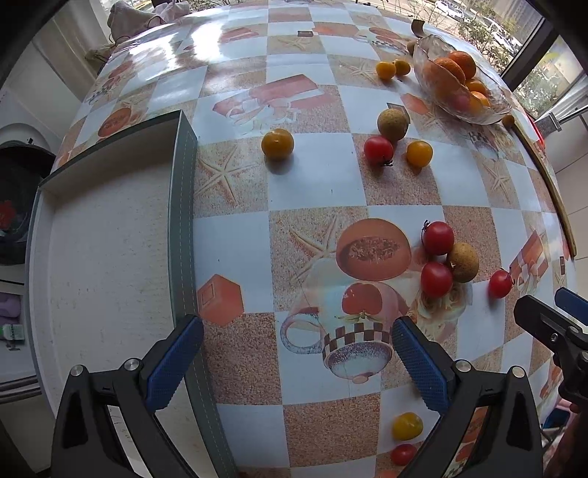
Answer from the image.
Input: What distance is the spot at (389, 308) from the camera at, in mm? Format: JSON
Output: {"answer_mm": 135}
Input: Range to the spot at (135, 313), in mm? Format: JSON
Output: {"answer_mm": 128}
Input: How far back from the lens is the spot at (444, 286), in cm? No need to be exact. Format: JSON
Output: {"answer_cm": 12}
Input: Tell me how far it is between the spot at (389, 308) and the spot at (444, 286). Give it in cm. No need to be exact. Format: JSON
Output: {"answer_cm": 4}
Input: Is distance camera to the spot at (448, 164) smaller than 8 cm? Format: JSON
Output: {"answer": false}
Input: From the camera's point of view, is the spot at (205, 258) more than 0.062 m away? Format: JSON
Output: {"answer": true}
